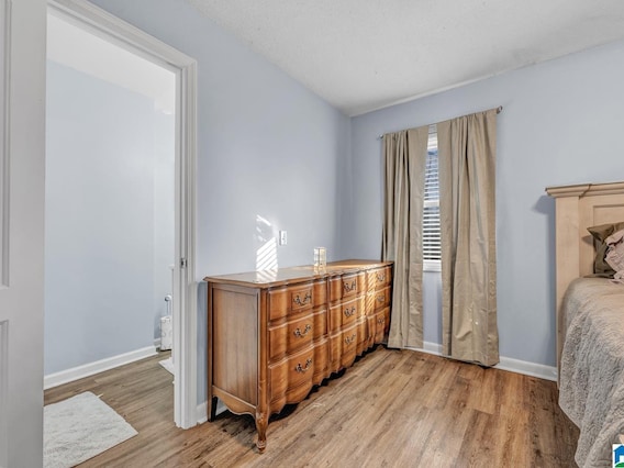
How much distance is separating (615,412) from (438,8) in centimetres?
218

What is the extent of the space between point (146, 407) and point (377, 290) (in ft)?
6.53

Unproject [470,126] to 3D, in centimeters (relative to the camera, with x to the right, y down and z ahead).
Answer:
(141, -95, 261)

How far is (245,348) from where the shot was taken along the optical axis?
5.64ft

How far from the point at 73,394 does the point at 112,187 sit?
168 cm

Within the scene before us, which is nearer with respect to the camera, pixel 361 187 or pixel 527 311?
pixel 527 311

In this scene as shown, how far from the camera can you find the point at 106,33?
5.07ft

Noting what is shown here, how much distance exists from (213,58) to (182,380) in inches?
81.6

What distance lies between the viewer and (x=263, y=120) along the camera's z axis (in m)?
2.40

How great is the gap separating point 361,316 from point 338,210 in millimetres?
1258

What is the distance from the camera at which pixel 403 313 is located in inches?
116

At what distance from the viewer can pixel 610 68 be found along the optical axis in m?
2.14

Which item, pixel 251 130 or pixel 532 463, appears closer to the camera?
pixel 532 463

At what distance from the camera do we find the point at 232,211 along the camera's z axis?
7.03 ft

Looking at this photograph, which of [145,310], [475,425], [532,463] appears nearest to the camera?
[532,463]

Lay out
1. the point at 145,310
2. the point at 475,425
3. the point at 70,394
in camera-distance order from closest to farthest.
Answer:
the point at 475,425 → the point at 70,394 → the point at 145,310

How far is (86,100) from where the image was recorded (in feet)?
8.62

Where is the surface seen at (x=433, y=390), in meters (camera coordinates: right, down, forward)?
(0.90, 1.15, 2.17)

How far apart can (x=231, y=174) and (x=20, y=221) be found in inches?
46.8

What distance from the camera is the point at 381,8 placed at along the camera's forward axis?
6.12 ft

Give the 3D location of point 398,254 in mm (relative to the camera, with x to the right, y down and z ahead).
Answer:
(873, 205, 2986)

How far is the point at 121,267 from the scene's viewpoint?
2851 millimetres

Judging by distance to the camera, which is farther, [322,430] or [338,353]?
[338,353]
